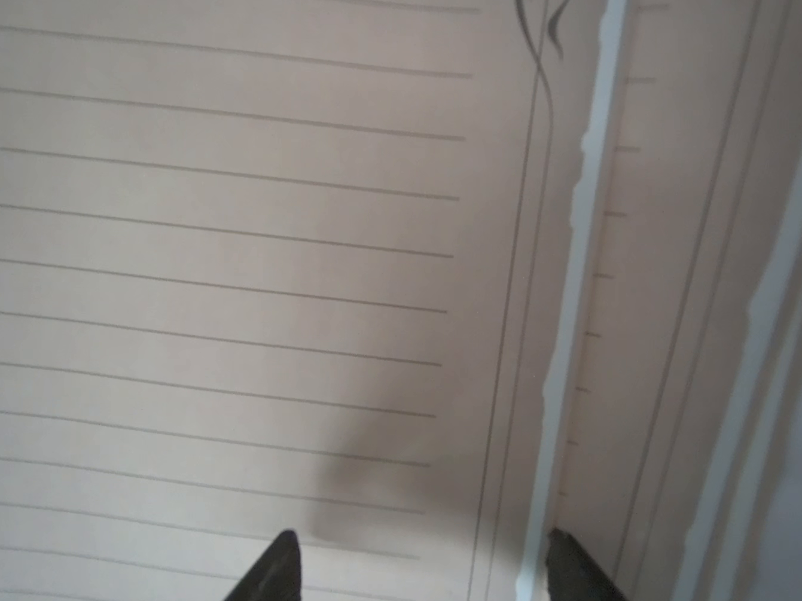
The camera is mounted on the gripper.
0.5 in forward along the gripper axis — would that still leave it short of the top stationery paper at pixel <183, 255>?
Yes
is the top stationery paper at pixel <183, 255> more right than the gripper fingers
No
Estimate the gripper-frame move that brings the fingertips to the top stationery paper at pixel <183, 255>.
2.2 in left, 2.3 in up and 1.0 in forward
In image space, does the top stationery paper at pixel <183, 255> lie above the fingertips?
Yes
